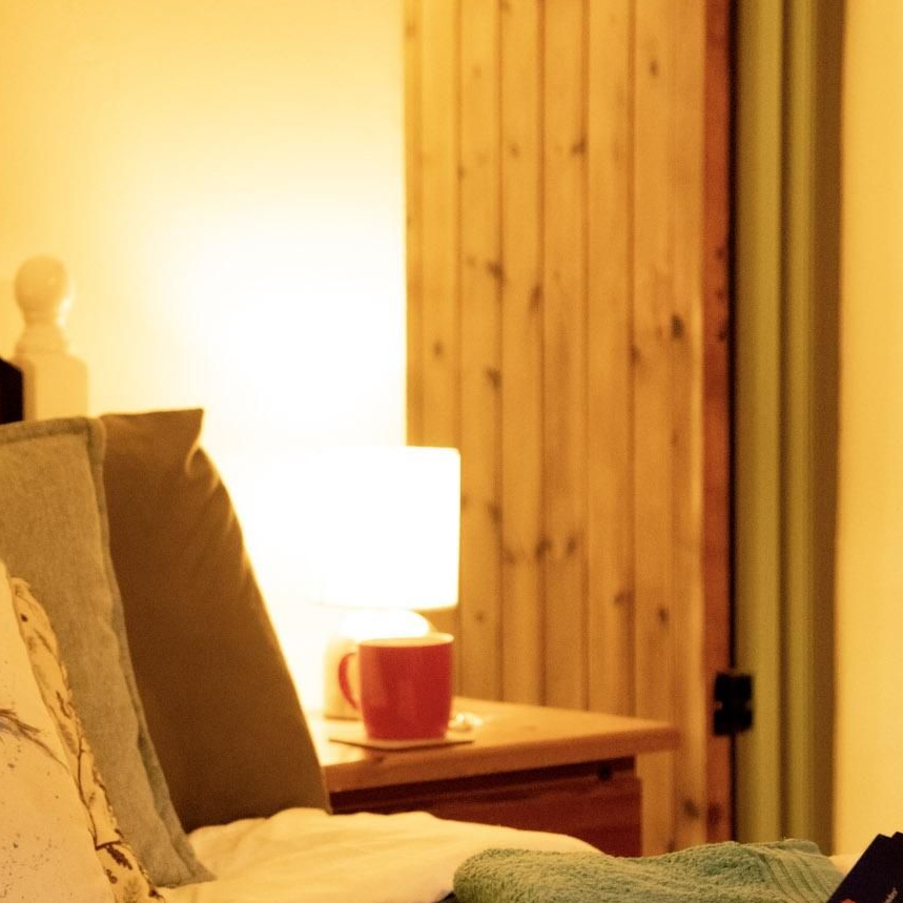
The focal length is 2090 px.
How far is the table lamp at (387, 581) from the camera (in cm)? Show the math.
Opposite edges: (363, 447), (358, 717)
Physical size ≈ 32.1 cm
Size in pixels = √((363 − 358)² + (717 − 447)²) = 270 px
Depth = focal length × physical size / size in pixels = 2090 × 32.1 / 270 = 248.5 cm
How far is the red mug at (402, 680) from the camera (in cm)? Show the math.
Opposite edges: (341, 686), (452, 686)
Physical size ≈ 12.7 cm
Size in pixels = 452 − 341 = 111 px
Depth = focal length × physical size / size in pixels = 2090 × 12.7 / 111 = 239.1 cm
